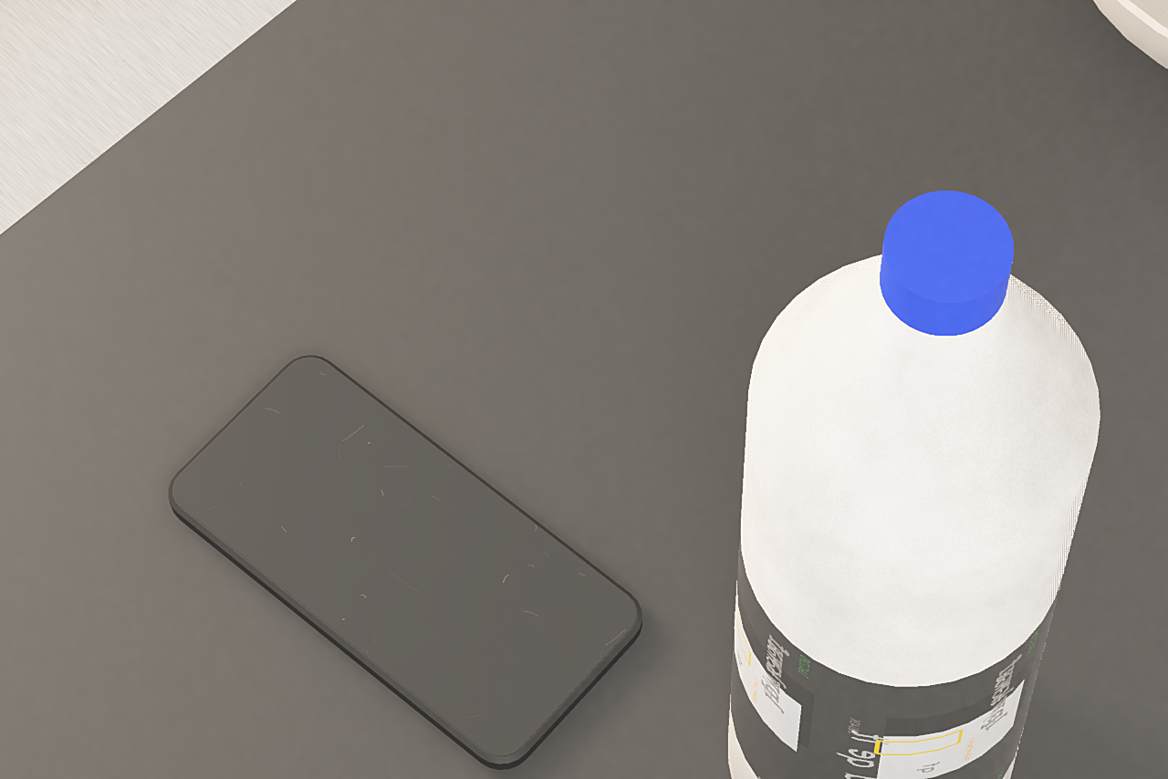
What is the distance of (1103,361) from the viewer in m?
1.130

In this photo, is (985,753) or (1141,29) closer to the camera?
(985,753)

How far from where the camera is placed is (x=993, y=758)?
0.986 meters

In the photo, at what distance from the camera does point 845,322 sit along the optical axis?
2.708ft

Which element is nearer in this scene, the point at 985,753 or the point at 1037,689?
the point at 985,753

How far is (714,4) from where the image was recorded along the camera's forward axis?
1.198 metres

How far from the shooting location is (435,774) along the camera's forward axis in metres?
1.066

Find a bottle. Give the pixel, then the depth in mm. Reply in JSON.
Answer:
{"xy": [906, 509], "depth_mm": 833}

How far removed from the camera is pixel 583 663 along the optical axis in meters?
1.074

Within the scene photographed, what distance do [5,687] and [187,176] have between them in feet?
0.634

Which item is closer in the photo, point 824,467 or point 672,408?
point 824,467

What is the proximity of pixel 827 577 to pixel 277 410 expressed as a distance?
30.0 centimetres

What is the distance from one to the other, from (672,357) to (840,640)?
25.4 centimetres

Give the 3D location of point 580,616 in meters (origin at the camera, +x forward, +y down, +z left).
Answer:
(1.081, 0.071, 0.001)

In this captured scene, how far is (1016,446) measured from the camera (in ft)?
2.720

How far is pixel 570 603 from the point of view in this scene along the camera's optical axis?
3.554ft

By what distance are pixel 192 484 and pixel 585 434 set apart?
12.8 centimetres

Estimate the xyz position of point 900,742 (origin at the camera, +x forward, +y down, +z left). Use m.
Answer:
(0.945, 0.097, -0.087)
